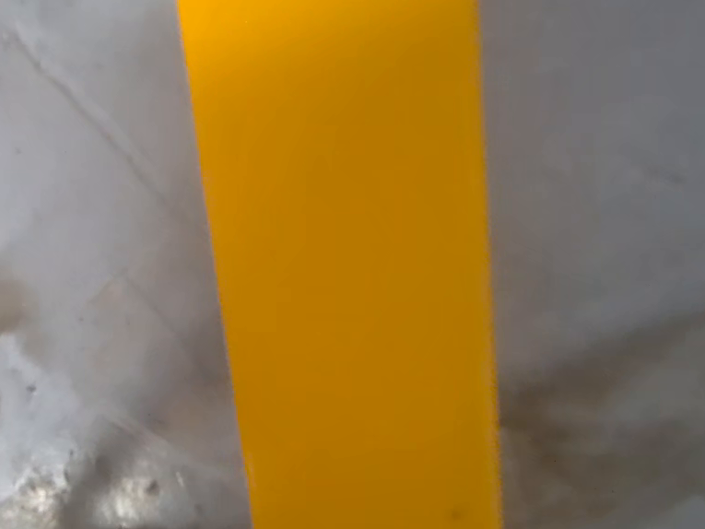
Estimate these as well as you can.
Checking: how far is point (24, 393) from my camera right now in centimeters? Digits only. 9.0
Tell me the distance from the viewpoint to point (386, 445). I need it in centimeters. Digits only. 7.3
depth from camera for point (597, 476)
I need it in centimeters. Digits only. 9.0
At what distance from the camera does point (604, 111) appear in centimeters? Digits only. 8.3
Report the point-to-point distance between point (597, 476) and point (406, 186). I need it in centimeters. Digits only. 4.7
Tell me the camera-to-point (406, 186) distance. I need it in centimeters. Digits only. 6.9
